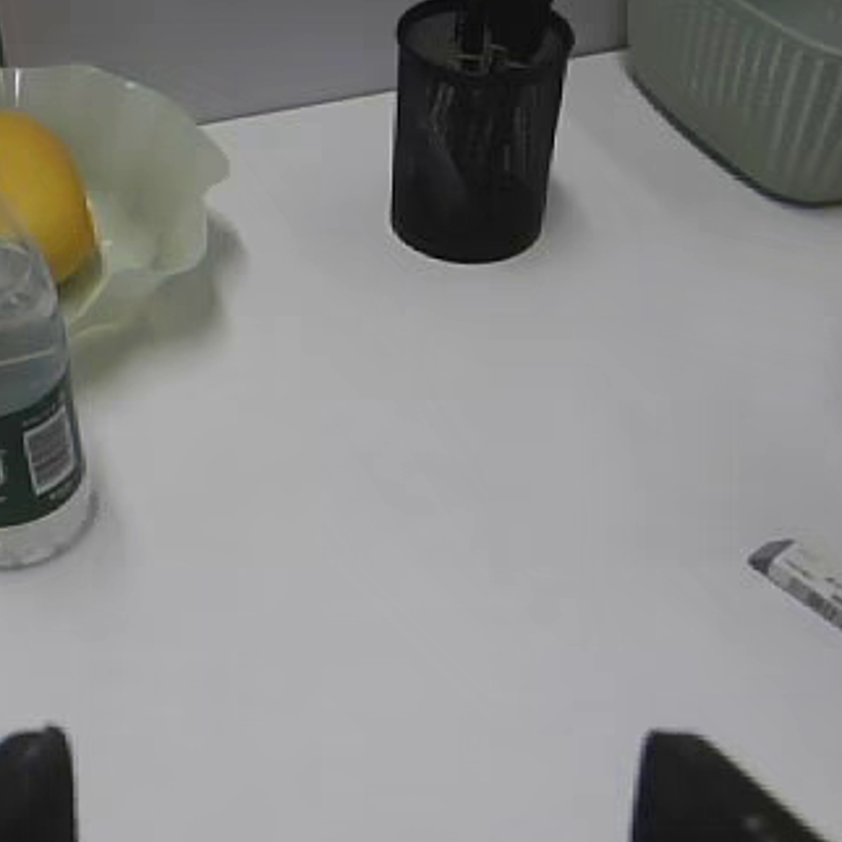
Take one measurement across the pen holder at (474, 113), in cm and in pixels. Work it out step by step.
Physical size ≈ 10.0 cm
Edges: (476, 261), (484, 44)
Size in pixels = √((484 - 476)² + (261 - 44)²) = 217 px
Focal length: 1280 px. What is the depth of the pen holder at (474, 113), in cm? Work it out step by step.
Distance from the camera = focal length × physical size / size in pixels = 1280 × 10.0 / 217 = 59.0 cm
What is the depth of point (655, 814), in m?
0.110
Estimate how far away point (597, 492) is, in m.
0.520
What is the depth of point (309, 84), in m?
0.732
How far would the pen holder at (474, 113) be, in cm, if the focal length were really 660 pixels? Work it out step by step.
Distance from the camera = focal length × physical size / size in pixels = 660 × 10.0 / 217 = 30.4 cm
